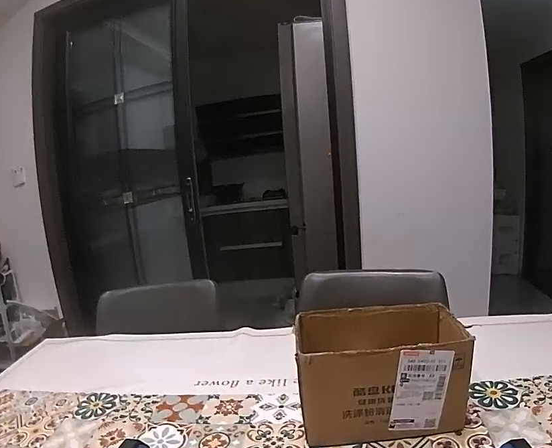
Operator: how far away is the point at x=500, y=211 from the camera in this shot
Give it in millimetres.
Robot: about 3621 millimetres
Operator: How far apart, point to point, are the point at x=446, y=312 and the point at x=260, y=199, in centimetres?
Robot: about 335.9 centimetres
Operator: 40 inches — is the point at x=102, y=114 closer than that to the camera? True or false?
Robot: false
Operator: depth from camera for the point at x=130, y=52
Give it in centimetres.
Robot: about 186.0 centimetres
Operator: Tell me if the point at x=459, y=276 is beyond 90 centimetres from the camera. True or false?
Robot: true
